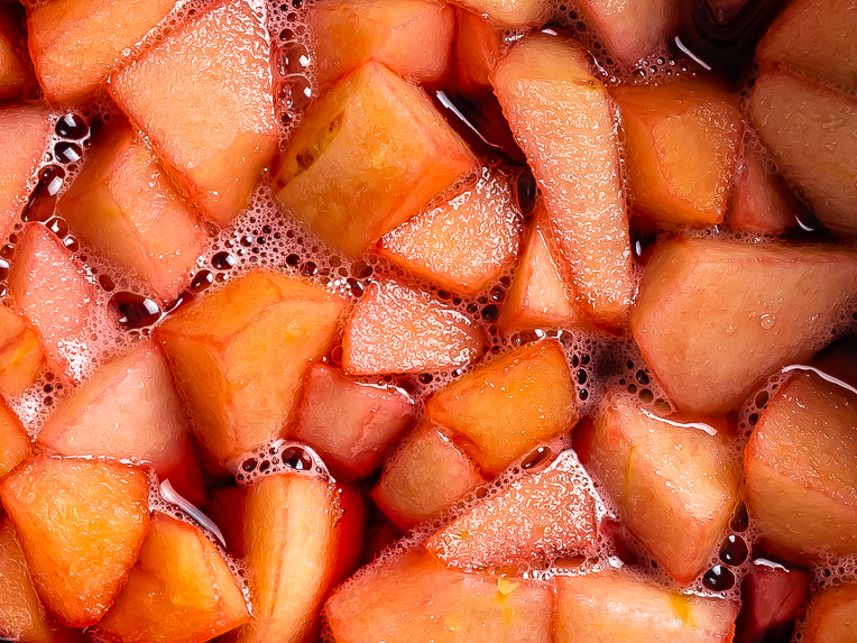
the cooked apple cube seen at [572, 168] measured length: 3.0 cm
